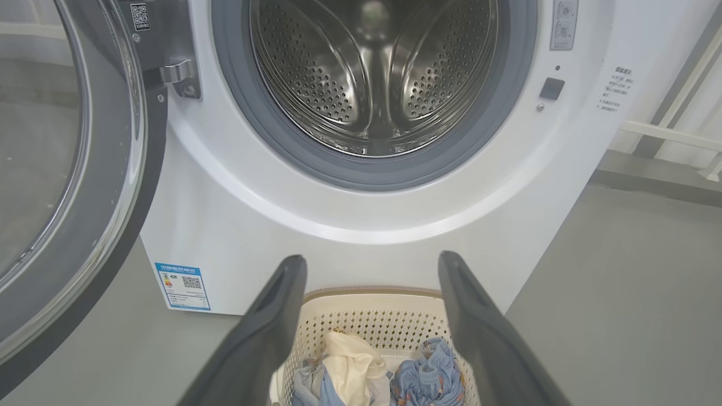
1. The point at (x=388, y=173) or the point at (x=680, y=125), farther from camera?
Ranking the point at (x=388, y=173) and the point at (x=680, y=125) by depth, the farther comes out as the point at (x=680, y=125).
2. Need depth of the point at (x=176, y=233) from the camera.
The point at (x=176, y=233) lies at roughly 18 inches from the camera.
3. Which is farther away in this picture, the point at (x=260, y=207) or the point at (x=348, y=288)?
Of the pair the point at (x=260, y=207) and the point at (x=348, y=288), the one farther out is the point at (x=348, y=288).
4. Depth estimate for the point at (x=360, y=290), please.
The depth of the point at (x=360, y=290) is 20 inches.
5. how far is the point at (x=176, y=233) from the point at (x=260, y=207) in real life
A straight line from the point at (x=260, y=207) to the point at (x=176, y=233) would be 5 inches long.
